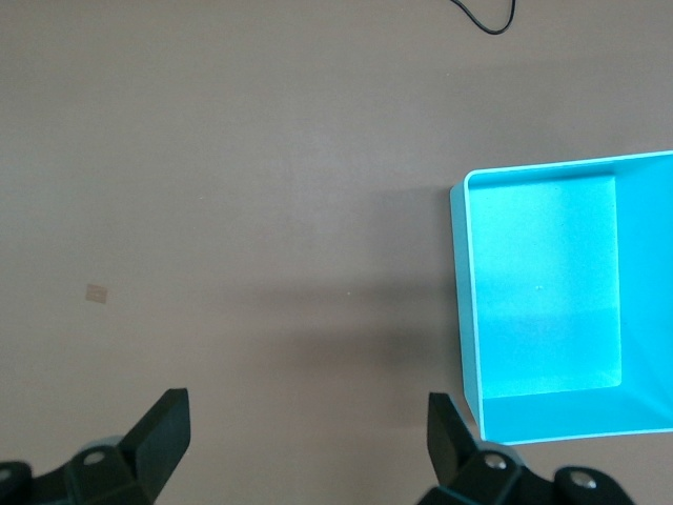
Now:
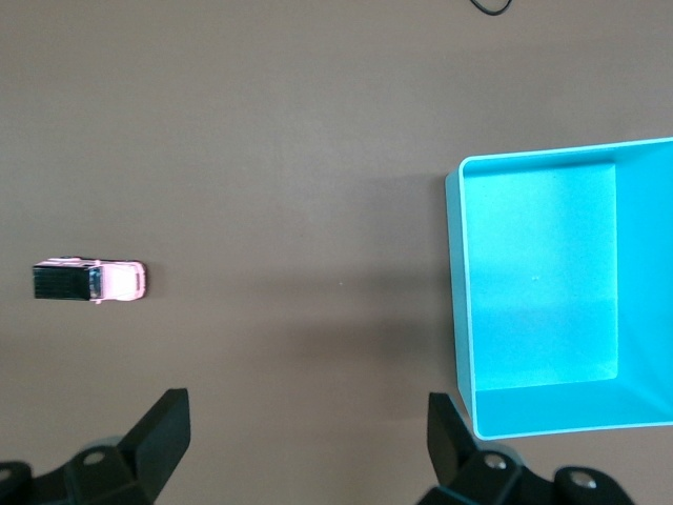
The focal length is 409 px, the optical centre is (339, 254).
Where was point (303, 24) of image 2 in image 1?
[312, 43]
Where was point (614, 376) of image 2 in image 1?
[618, 383]
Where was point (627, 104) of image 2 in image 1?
[625, 118]
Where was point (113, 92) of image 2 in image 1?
[128, 108]
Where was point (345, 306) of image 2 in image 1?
[353, 316]
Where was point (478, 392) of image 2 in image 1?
[486, 400]
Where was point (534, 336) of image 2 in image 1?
[539, 344]
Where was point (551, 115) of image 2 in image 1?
[552, 129]
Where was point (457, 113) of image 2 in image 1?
[461, 127]
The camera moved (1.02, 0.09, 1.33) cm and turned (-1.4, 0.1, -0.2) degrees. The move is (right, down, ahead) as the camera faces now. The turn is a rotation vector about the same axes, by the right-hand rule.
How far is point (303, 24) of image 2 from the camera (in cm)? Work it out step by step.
Match in image 1: (312, 43)
Lens distortion: small
Without the rotation = (312, 43) rotated by (1.4, -0.1, 0.2) degrees = (312, 30)
Parallax in x = 312 - 303 = 9 px, too small to triangulate
Depth: about 51.1 cm
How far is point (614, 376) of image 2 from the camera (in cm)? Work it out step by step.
Match in image 1: (618, 383)
Lens distortion: small
Without the rotation = (618, 383) rotated by (1.4, -0.1, 0.2) degrees = (614, 373)
Parallax in y = 373 - 376 = -3 px, too small to triangulate
Depth: about 55.8 cm
